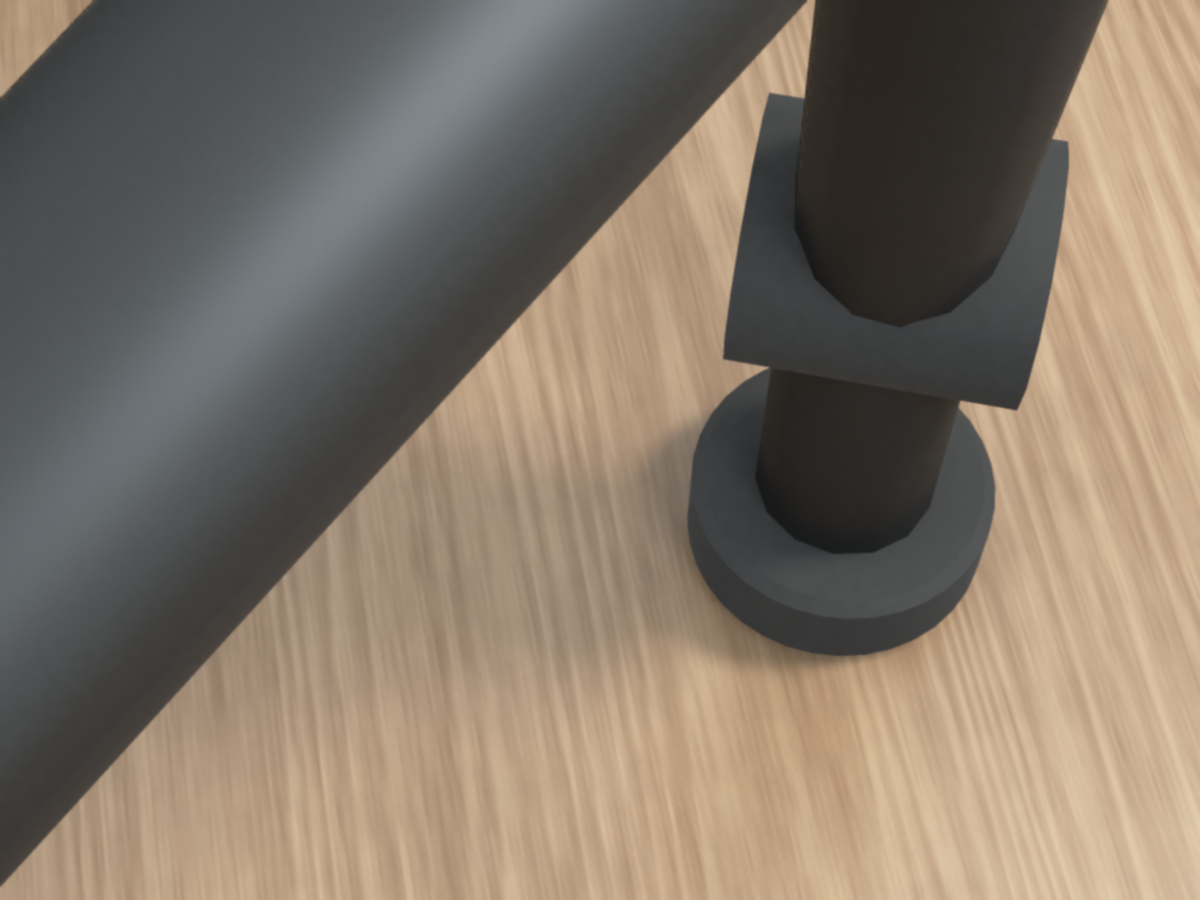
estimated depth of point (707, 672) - 73 centimeters.
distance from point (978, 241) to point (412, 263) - 32 centimeters.
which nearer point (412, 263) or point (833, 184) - Point (412, 263).
